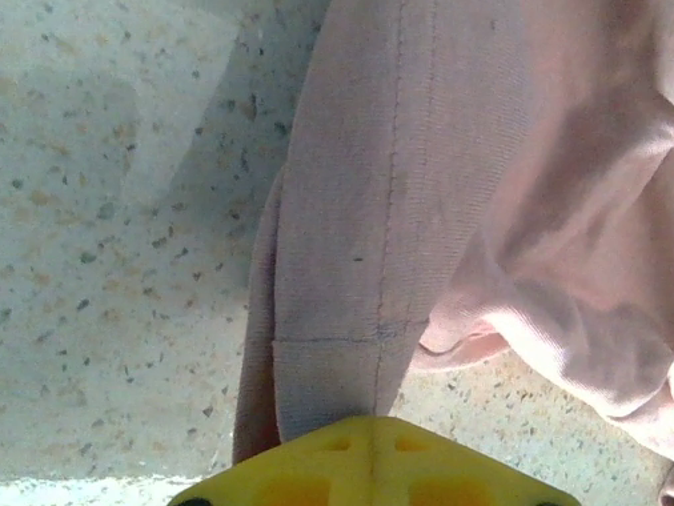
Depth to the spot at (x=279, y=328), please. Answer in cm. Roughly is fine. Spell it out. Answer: ten centimetres
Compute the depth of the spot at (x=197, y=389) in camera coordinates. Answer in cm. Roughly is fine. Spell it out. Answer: fourteen centimetres
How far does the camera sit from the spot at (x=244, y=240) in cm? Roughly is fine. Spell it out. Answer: fourteen centimetres
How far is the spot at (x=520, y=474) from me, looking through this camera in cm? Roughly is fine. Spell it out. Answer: seven centimetres
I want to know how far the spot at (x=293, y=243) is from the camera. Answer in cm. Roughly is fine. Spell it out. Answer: ten centimetres
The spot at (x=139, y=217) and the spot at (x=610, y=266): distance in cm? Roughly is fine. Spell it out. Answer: seventeen centimetres
